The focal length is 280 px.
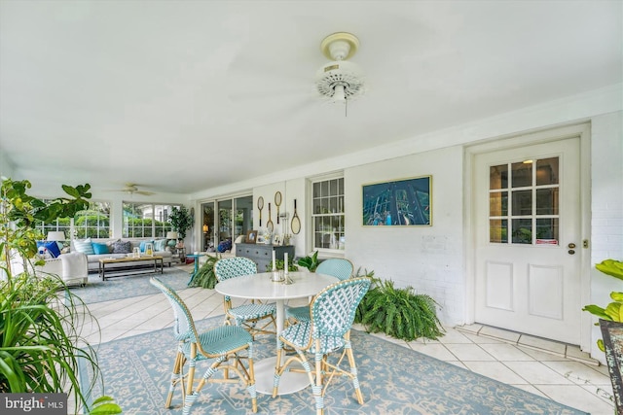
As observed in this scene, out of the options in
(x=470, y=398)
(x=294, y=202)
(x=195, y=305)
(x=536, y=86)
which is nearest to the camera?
(x=470, y=398)

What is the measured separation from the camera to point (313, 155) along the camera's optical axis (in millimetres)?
4652

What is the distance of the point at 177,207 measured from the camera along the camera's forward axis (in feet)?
32.7

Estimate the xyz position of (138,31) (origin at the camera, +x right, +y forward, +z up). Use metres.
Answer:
(-1.04, 1.70, 1.06)

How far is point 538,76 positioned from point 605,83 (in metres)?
0.67

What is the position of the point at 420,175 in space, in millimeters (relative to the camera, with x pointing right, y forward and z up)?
(1423, 3691, 421)

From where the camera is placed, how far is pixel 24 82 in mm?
2271

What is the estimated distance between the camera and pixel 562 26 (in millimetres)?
1668

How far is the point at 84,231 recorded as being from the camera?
26.4 feet

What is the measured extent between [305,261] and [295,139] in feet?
6.52

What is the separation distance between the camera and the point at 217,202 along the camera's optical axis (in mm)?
8844

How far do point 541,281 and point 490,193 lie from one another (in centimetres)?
105

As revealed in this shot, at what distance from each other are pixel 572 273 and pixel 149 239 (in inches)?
390

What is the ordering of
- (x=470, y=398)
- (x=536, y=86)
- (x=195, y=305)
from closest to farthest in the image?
(x=470, y=398)
(x=536, y=86)
(x=195, y=305)

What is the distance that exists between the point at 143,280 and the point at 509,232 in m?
6.82

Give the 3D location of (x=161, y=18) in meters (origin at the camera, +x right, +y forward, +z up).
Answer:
(-0.85, 1.59, 1.07)

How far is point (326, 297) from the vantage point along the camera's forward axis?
5.80 ft

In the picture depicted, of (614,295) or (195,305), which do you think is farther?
(195,305)

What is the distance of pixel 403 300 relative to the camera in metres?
3.13

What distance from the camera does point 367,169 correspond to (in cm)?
434

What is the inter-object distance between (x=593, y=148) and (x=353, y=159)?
2736 millimetres

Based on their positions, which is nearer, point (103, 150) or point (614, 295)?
point (614, 295)

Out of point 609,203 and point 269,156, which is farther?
point 269,156
